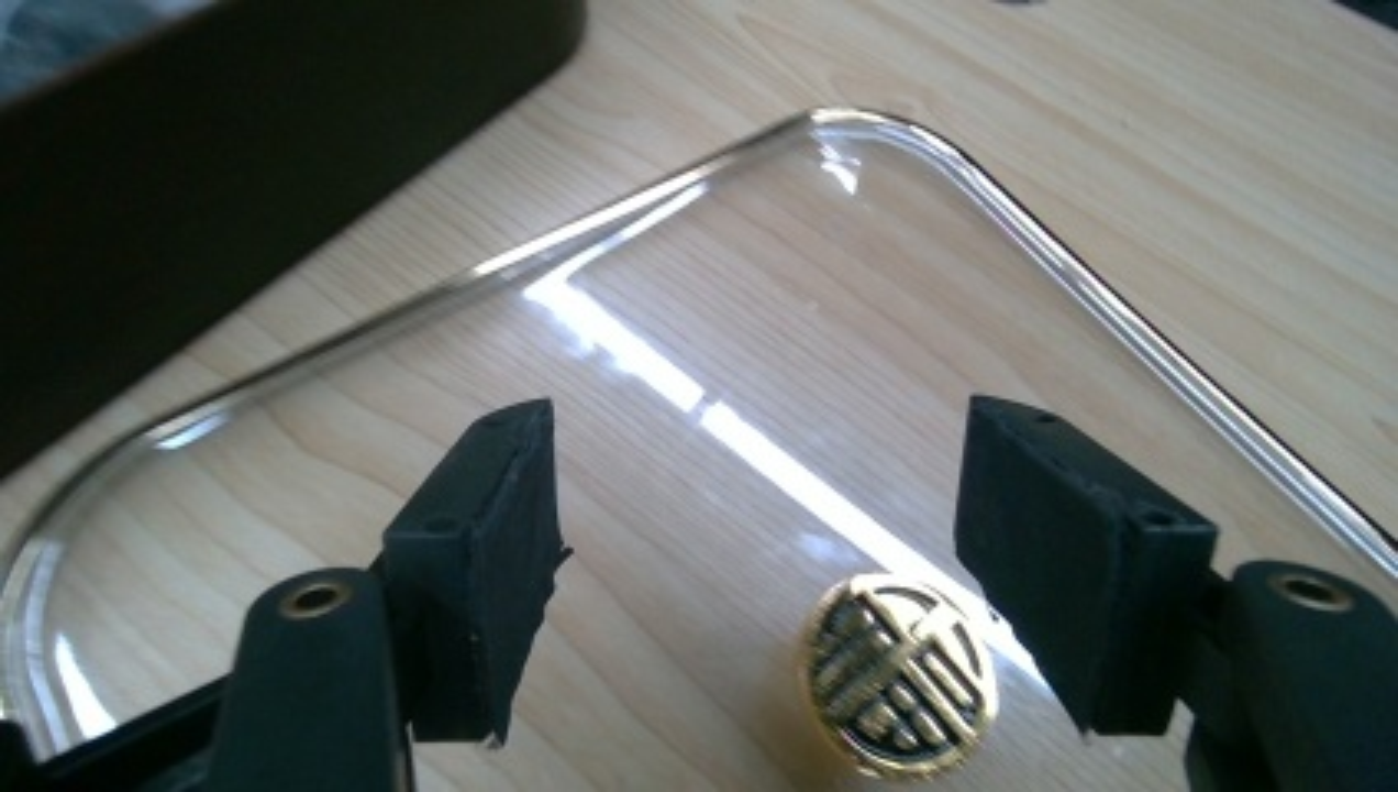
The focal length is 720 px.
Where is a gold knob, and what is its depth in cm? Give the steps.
Location: (898, 674)
Endpoints: (806, 676), (994, 676)
Span in pixels = 994 - 806 = 188 px
Real span: about 3.2 cm
Depth = focal length * real span / span in pixels = 720 * 3.2 / 188 = 12.3 cm
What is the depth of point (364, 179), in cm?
17.6
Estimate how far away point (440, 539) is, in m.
0.066
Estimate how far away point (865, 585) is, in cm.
12.3
